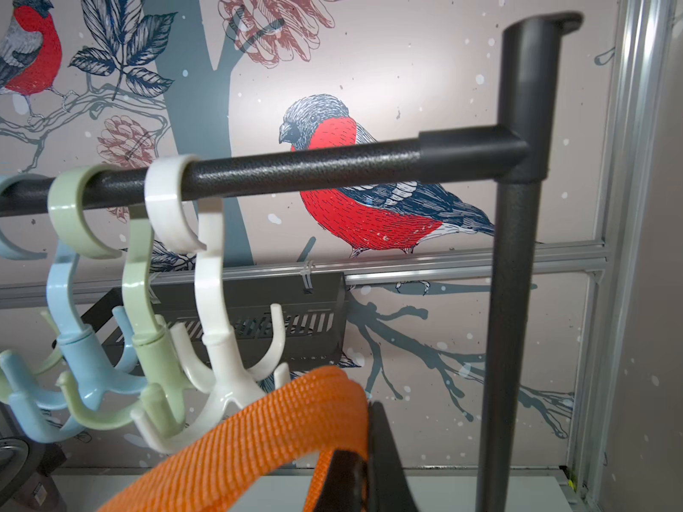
Depth to the point at (674, 430), please. In millimeters, please. Answer in a sentence. Answer: The distance between the lens and the point at (674, 430) is 321 mm.
Compute the depth of the point at (252, 108) in camera coordinates. In millimeters, please. Answer in a sentence. Answer: The image puts the point at (252, 108) at a depth of 466 mm.
Check which of the point at (494, 21) and the point at (574, 413) is farther from the camera. Answer in a sentence. Answer: Comparing the point at (574, 413) and the point at (494, 21), the more distant object is the point at (574, 413).
Please tell me the depth of the point at (646, 45) as seen from the camera. In millimeters, please. Answer in a sentence. Answer: From the lens, the point at (646, 45) is about 318 mm away.
How far is the point at (620, 248) from where the picture was taken in millimeters? Answer in a sentence. Answer: The distance between the lens and the point at (620, 248) is 379 mm.
